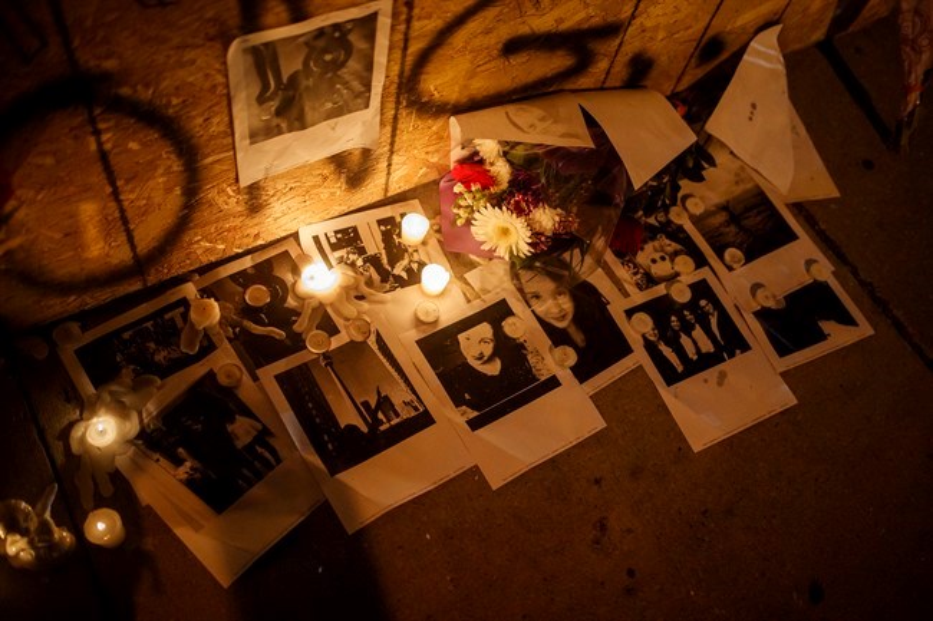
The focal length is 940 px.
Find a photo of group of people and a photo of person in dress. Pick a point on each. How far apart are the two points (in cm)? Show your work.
Photo of group of people: pixel (373, 247), depth ≈ 148.1 cm
Photo of person in dress: pixel (211, 443), depth ≈ 131.3 cm
Difference across the image ≈ 35.6 cm
Depth difference = 148.1 − 131.3 = 16.8 cm
Distance = √(difference across the image² + depth difference²) = √(35.6² + 16.8²) = 39.4 cm
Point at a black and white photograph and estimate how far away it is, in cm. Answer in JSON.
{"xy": [220, 466], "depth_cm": 130.3}
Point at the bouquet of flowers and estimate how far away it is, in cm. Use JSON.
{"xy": [538, 198], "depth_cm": 142.7}
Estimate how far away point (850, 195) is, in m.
1.707
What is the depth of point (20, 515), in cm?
122.1
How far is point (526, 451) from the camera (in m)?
1.391
